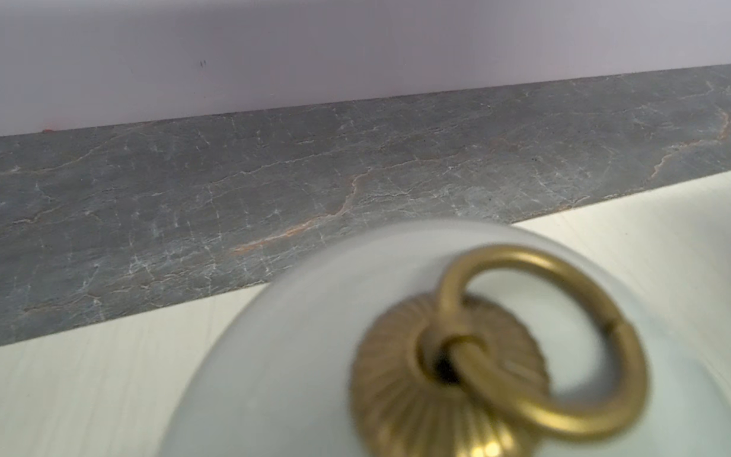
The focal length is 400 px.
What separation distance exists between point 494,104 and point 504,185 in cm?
13.7

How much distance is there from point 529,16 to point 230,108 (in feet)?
1.15

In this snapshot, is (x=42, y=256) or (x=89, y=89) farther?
(x=89, y=89)

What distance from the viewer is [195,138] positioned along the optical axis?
39.3 cm

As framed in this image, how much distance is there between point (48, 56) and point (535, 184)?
452 mm

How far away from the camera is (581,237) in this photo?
17.3cm

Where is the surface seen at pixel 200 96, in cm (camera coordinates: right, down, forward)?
(-16.9, -13.2, 44.2)

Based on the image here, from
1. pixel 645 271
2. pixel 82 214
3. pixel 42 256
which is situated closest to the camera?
pixel 645 271

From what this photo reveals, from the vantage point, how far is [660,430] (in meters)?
0.06

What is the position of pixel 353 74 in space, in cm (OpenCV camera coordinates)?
(-1.0, -16.3, 44.3)

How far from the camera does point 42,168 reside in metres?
0.38

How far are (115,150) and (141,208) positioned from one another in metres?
0.10

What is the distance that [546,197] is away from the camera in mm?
293

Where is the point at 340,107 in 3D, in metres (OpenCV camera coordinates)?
(-0.024, -0.120, 0.419)

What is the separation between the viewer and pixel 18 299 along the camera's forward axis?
0.897ft

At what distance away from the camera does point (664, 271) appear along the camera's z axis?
0.507ft

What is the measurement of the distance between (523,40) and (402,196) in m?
0.28

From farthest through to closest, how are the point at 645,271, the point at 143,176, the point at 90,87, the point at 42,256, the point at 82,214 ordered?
1. the point at 90,87
2. the point at 143,176
3. the point at 82,214
4. the point at 42,256
5. the point at 645,271

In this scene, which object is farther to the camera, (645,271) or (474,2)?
(474,2)

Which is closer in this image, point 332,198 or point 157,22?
point 332,198

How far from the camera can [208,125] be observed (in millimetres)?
408

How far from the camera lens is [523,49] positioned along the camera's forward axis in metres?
0.44

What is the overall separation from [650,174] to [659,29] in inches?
11.12
